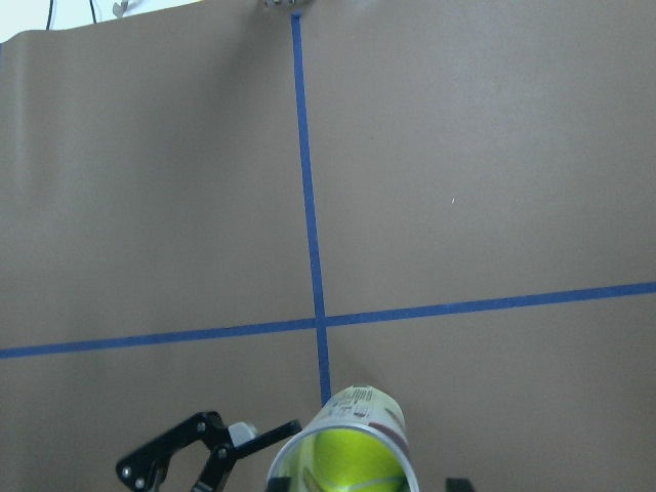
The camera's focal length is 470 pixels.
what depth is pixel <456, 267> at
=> 0.459 metres or so.
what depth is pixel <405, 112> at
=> 0.506 metres or so.
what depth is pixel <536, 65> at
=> 0.494 metres or so.
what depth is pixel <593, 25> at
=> 0.495 metres or so.
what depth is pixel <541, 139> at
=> 0.475 metres or so.
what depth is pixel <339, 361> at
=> 0.456 metres or so.
